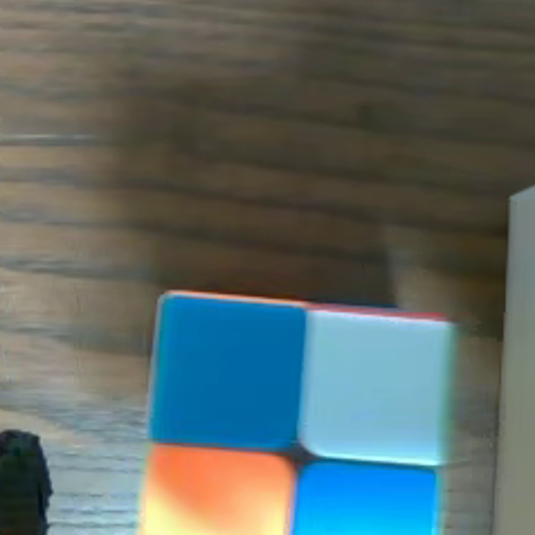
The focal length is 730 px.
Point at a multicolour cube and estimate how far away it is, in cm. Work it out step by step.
Position in the image: (297, 385)
Edge pixels: (152, 443), (436, 469)
Apparent size = sqrt((436 - 152)^2 + (469 - 443)^2) = 285 px
True size: about 4.7 cm
Distance from the camera = focal length * true size / apparent size = 730 * 4.7 / 285 = 12.0 cm
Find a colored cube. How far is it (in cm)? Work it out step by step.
Position in the image: (216, 497)
Edge pixels: (141, 517), (287, 533)
Apparent size = sqrt((287 - 141)^2 + (533 - 517)^2) = 147 px
True size: about 2.4 cm
Distance from the camera = focal length * true size / apparent size = 730 * 2.4 / 147 = 11.9 cm
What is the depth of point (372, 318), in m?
0.12
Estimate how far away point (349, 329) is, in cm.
12.3
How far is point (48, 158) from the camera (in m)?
0.17
